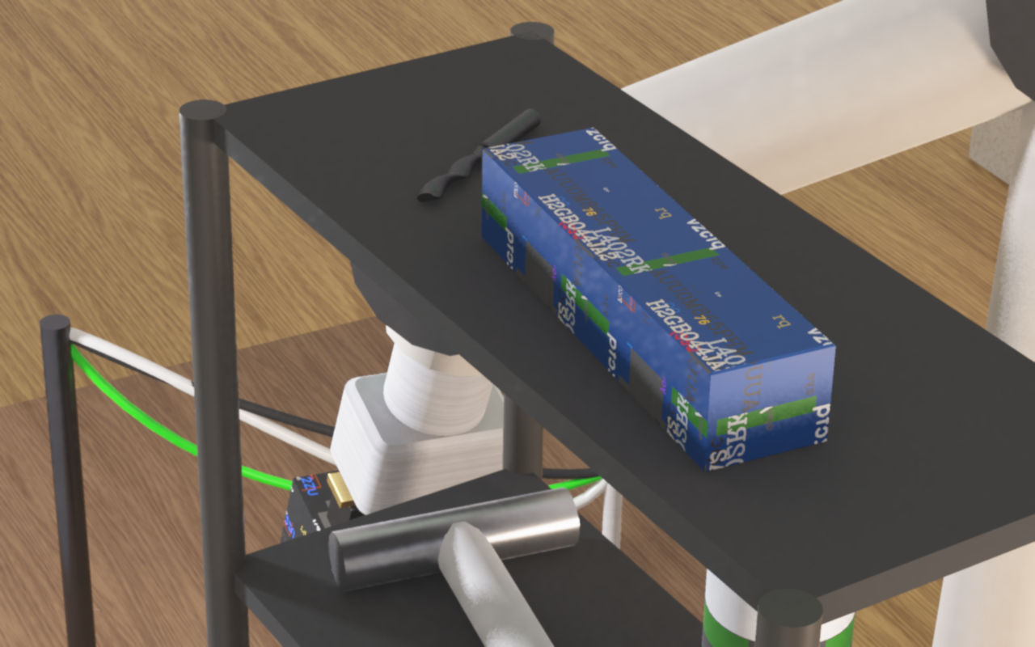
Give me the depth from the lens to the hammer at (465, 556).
1.1 m
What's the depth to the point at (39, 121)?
4.4 m
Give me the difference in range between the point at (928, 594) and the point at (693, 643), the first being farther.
2.2 m
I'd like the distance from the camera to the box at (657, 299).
0.8 m
